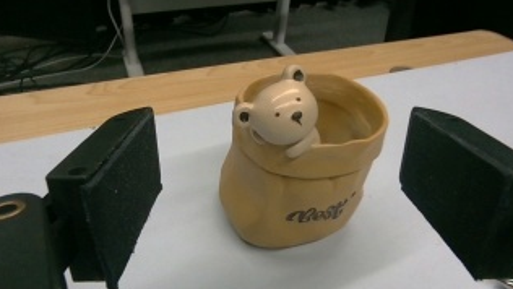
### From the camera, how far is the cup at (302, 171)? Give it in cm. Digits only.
16.2

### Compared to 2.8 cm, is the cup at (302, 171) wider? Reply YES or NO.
YES

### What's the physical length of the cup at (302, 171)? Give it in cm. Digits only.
10.0

